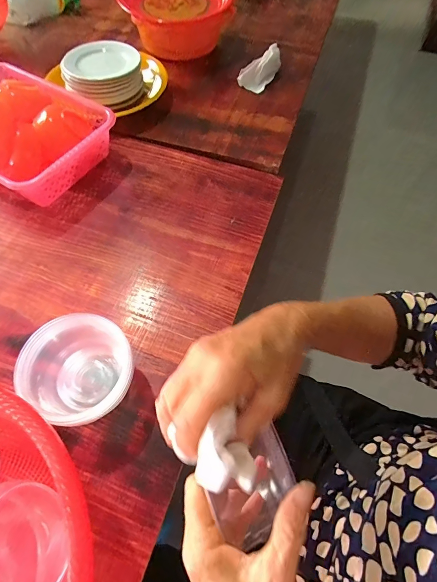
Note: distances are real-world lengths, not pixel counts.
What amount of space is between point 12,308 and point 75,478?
0.290 metres

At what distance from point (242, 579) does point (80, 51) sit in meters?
0.789

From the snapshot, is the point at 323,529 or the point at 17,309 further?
the point at 17,309

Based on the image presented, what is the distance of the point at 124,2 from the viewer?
0.712m

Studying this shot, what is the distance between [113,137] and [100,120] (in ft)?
0.183

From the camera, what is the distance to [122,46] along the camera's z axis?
640mm

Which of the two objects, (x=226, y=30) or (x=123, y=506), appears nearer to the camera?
(x=123, y=506)

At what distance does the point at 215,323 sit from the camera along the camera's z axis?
460 millimetres

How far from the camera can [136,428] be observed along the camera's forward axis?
39.9 centimetres

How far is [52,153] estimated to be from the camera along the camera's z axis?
537 millimetres

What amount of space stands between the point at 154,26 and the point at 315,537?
0.947 m

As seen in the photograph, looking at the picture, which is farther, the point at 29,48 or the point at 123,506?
the point at 29,48

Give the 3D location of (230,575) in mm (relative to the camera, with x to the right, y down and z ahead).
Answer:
(7, 172, 201)

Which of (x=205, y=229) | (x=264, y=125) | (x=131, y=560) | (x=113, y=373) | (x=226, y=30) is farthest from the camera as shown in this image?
(x=226, y=30)

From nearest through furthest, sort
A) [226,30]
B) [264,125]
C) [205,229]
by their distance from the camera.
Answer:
[205,229] → [264,125] → [226,30]

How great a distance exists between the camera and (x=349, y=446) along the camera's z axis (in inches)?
15.97

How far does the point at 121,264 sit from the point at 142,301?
73 millimetres

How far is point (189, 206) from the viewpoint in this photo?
56.1 centimetres

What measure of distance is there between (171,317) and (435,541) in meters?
0.347

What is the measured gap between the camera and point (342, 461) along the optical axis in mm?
395

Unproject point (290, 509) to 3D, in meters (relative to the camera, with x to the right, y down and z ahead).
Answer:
(0.046, 0.138, 0.210)

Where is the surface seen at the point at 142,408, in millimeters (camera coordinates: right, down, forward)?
(-93, 144, 409)

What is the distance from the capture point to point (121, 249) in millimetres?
517
